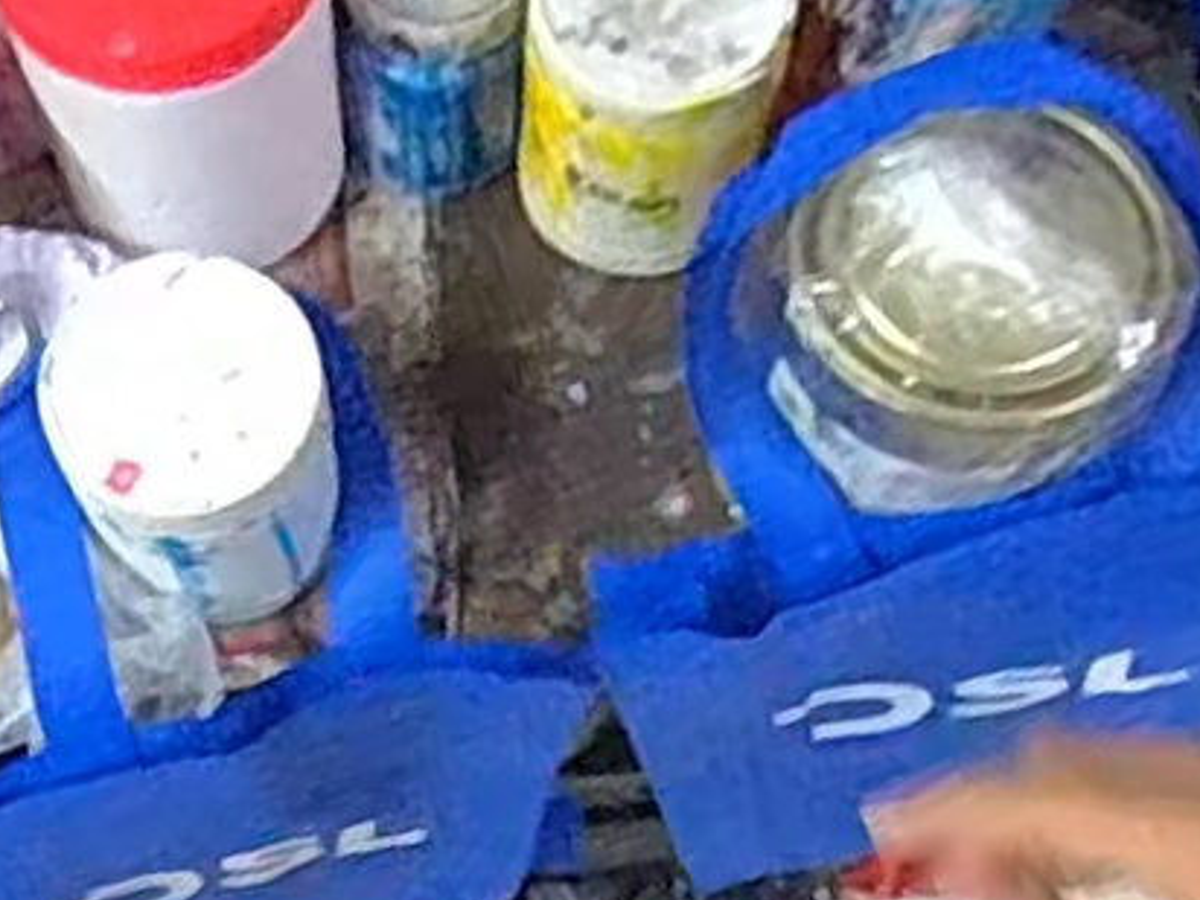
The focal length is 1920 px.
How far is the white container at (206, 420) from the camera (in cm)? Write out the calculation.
Endpoints: (222, 257), (222, 634)
Physical size: about 11.7 cm
Size in the image = 634 - 257 = 377 px
Depth = focal length * physical size / size in the image = 1920 * 11.7 / 377 = 59.6 cm
